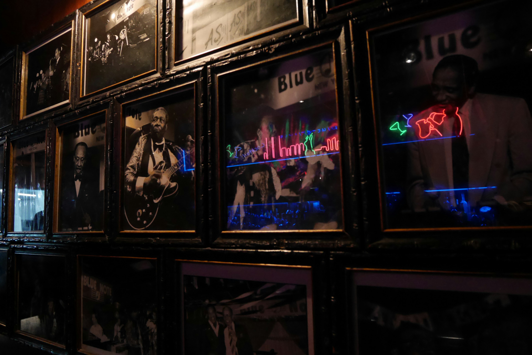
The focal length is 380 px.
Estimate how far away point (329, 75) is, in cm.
107.2
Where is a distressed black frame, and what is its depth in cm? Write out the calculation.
Pixel: (346, 154)
Opposite edges: (277, 246), (291, 48)
Apparent size = √((291 − 277)² + (246 − 48)²) = 198 px
Physical size ≈ 56.5 cm
Depth = focal length × physical size / apparent size = 380 × 56.5 / 198 = 108.4 cm
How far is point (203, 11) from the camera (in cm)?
132.1
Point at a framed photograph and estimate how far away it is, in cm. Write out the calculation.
Pixel: (281, 145)
Opposite edges: (276, 230), (284, 57)
Apparent size = √((284 − 276)² + (230 − 57)²) = 173 px
Physical size ≈ 51.3 cm
Depth = focal length × physical size / apparent size = 380 × 51.3 / 173 = 112.7 cm
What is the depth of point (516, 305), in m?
0.840
